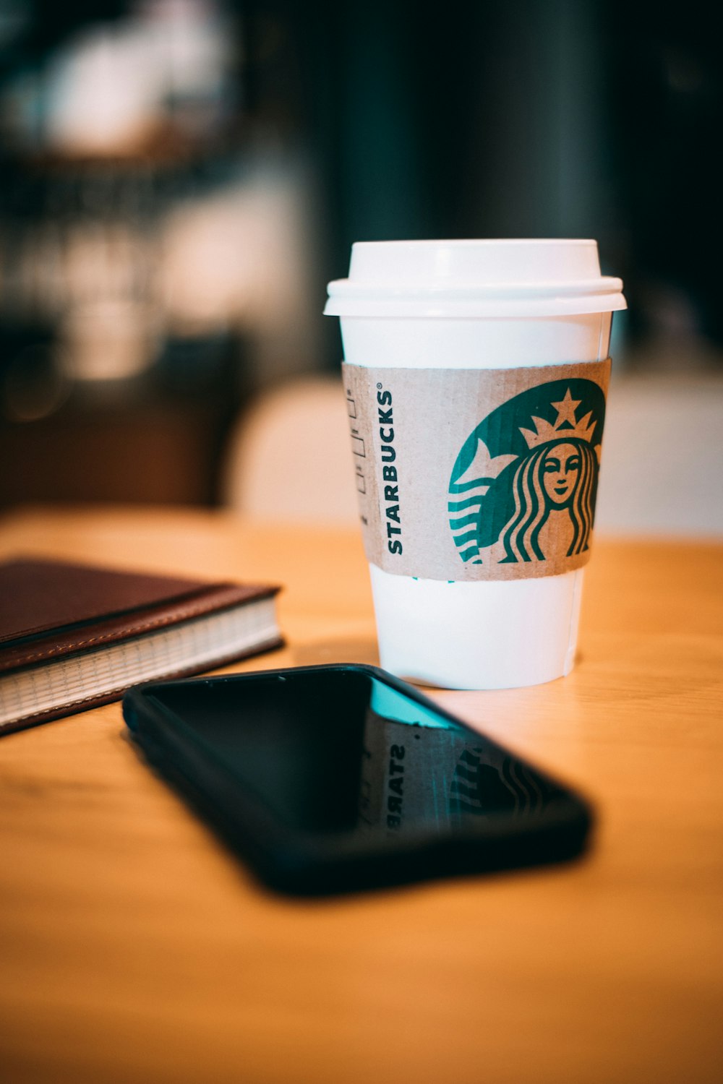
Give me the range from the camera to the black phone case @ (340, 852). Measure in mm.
The black phone case @ (340, 852) sits about 369mm away.
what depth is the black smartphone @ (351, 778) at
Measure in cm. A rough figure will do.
The depth is 41cm.
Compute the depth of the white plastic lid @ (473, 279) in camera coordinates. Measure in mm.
Close to 464mm.
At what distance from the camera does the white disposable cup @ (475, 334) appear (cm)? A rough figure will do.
Roughly 47cm from the viewpoint.
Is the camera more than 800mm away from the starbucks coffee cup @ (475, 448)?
No.
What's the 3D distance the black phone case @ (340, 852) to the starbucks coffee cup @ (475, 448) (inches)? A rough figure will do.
About 6in apart.
